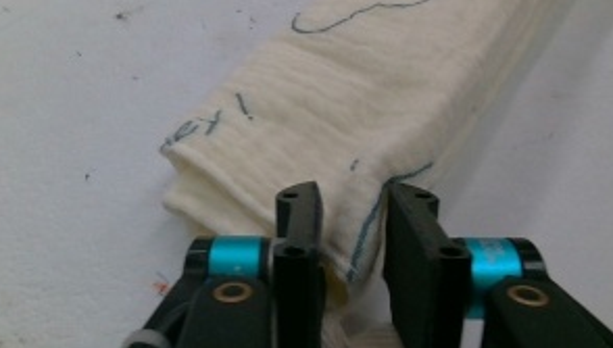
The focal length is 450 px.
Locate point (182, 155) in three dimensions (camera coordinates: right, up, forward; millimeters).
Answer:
(-31, 5, 114)

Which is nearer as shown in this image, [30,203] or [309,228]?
[309,228]

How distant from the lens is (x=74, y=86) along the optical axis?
17.8cm

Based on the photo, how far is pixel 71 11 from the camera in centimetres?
20.9

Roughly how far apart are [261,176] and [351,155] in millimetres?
22

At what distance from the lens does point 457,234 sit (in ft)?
0.42

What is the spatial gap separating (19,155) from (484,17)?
6.41 inches

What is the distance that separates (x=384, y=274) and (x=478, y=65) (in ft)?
0.25

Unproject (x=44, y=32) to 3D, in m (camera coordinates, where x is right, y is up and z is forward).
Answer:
(-0.114, 0.062, 0.200)

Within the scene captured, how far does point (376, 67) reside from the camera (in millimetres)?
129

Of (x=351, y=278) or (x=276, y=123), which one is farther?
(x=276, y=123)

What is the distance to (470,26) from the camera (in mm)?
143

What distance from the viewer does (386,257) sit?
9.6cm

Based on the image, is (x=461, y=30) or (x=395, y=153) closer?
(x=395, y=153)

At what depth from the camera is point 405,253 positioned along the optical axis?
8.4cm

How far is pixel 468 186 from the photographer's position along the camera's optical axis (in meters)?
0.14

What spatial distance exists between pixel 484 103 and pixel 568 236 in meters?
0.05

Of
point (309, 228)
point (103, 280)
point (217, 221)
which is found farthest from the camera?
point (103, 280)

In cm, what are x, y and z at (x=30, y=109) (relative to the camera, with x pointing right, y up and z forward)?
(-10.4, 2.4, 17.1)

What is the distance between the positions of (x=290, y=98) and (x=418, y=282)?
6.4cm

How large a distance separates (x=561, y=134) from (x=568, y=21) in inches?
2.49

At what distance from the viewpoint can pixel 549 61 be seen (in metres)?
0.17

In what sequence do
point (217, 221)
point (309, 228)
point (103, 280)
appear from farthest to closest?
point (103, 280)
point (217, 221)
point (309, 228)
